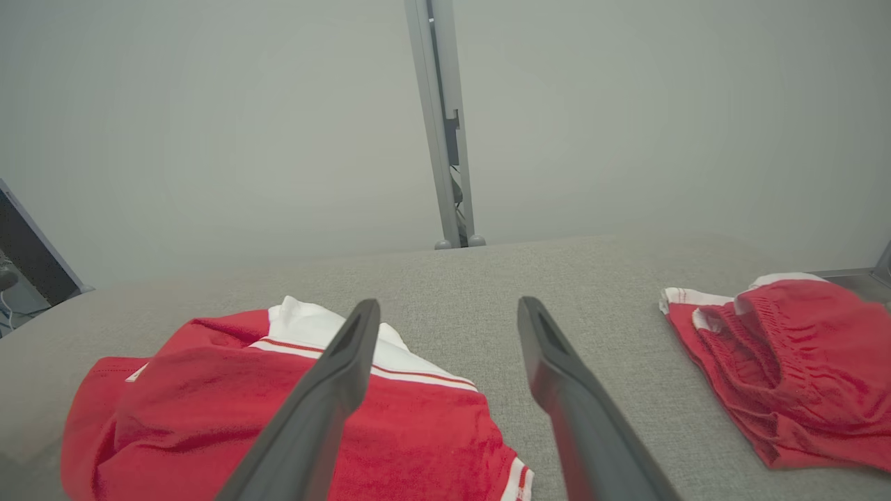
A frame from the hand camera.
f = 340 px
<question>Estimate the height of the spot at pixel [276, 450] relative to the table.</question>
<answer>152 mm</answer>
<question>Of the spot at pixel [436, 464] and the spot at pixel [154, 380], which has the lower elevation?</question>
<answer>the spot at pixel [436, 464]</answer>
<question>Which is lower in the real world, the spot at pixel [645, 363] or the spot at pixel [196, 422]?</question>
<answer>the spot at pixel [645, 363]</answer>
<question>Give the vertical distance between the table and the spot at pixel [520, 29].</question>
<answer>258 mm</answer>
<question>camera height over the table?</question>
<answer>202 mm</answer>
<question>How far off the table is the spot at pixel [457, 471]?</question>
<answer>19 mm</answer>
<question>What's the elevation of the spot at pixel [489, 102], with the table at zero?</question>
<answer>155 mm</answer>
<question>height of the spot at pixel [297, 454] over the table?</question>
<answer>150 mm</answer>
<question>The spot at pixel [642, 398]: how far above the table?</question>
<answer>0 mm</answer>
